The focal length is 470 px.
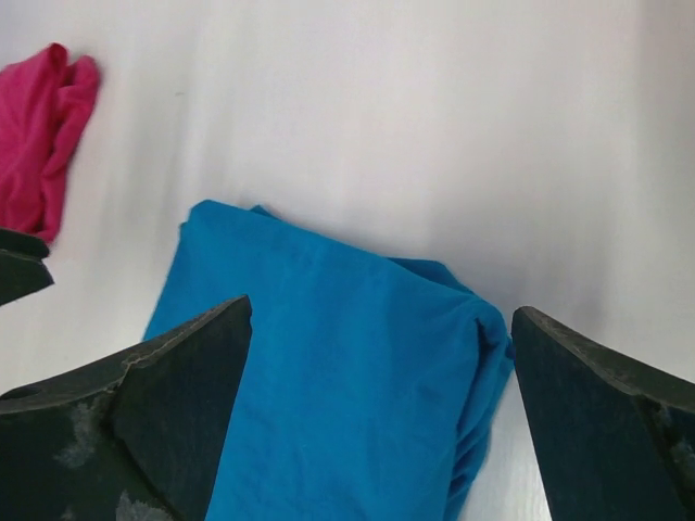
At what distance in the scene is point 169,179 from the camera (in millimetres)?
394

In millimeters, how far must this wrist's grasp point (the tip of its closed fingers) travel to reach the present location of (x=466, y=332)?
88

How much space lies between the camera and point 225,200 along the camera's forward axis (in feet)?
1.170

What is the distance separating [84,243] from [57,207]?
56mm

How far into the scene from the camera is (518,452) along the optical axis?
22.3cm

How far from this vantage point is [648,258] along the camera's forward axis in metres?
0.205

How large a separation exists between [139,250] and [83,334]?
3.74 inches

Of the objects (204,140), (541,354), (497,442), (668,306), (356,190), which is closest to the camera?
(541,354)

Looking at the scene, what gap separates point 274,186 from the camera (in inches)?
13.13

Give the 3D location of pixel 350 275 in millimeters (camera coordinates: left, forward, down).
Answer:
(-2, 271, 8)

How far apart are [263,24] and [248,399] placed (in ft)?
0.910

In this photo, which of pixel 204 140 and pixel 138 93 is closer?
pixel 204 140

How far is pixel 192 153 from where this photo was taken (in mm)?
384

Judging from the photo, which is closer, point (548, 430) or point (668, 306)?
point (548, 430)

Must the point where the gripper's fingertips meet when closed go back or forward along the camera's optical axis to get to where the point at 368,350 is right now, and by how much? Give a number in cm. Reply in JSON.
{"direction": "forward", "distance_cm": 10.8}

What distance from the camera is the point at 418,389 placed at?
227 mm

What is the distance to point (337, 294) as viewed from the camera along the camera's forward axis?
274 mm

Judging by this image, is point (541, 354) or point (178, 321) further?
point (178, 321)

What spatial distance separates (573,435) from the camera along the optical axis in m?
0.097

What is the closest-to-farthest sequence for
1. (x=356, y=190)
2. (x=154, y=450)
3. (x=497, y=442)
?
(x=154, y=450) → (x=497, y=442) → (x=356, y=190)

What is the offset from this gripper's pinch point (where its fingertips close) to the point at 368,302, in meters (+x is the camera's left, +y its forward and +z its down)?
(-0.002, 0.115, 0.006)

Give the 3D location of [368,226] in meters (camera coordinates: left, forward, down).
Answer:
(-0.013, 0.288, -0.021)

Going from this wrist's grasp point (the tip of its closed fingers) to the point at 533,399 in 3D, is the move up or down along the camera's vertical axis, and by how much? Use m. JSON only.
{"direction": "down", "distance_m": 0.020}

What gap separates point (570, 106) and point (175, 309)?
0.276m

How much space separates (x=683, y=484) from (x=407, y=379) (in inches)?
6.93

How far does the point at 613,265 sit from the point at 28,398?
0.223 m

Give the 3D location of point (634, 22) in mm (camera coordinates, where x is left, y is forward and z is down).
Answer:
(-145, 225, -121)
